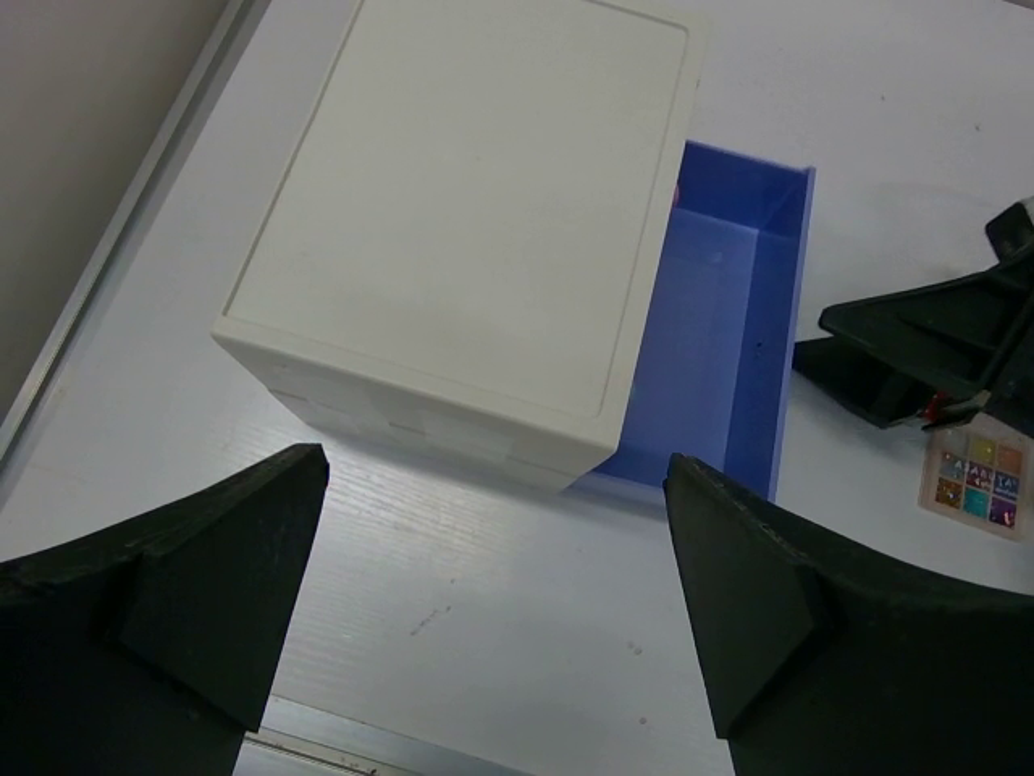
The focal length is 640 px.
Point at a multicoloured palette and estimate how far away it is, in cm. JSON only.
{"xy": [975, 464], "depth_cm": 43.2}
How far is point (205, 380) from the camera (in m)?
0.406
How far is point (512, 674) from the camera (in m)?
0.374
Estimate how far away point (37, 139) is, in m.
0.400
